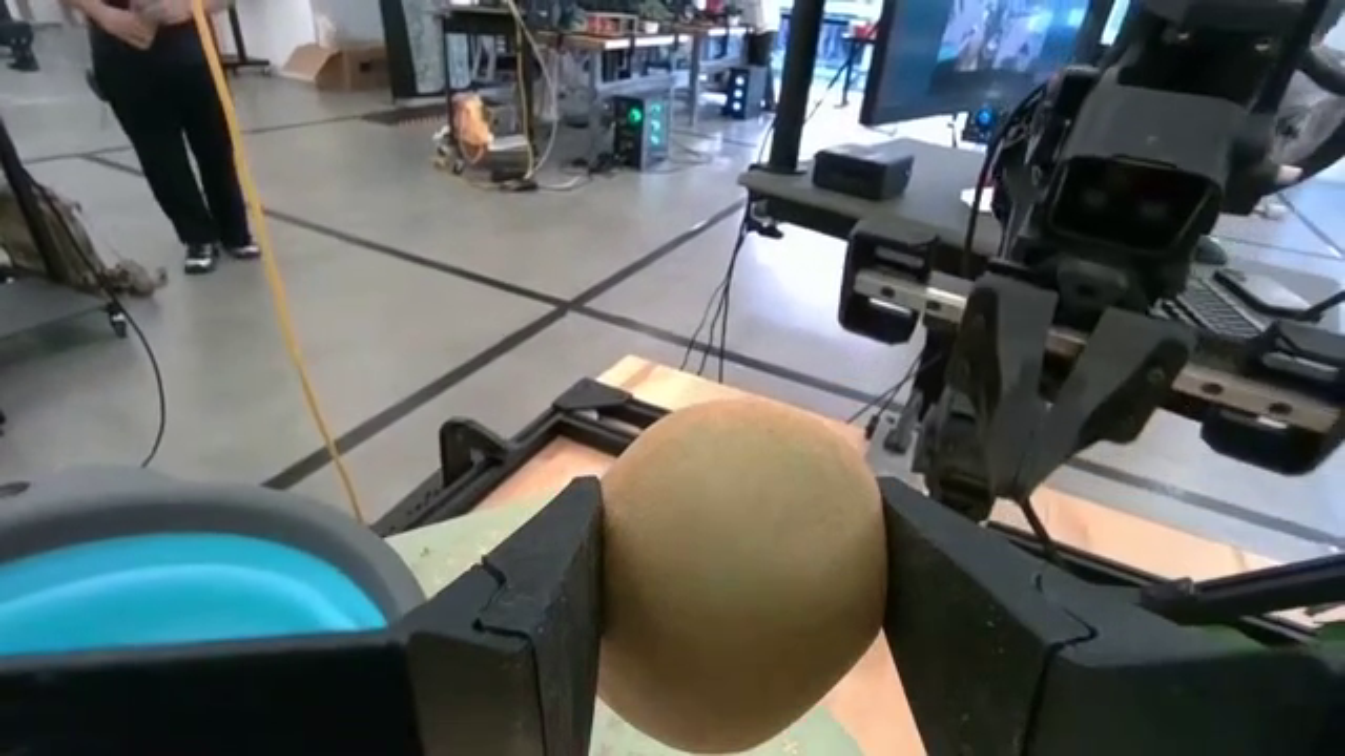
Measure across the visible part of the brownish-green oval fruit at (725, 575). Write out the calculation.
Real size ≈ 3.8 cm
Edge pixels: (604, 573), (885, 579)
Size in pixels = √((885 - 604)² + (579 - 573)²) = 281 px
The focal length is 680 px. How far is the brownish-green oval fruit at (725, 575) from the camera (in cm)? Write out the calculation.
Depth = focal length · real size / size in pixels = 680 · 3.8 / 281 = 9.2 cm
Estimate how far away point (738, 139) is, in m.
5.611
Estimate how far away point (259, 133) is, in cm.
486.6
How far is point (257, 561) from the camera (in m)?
0.238
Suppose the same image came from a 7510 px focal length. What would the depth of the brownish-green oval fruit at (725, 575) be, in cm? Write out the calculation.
Depth = focal length · real size / size in pixels = 7510 · 3.8 / 281 = 101.6 cm
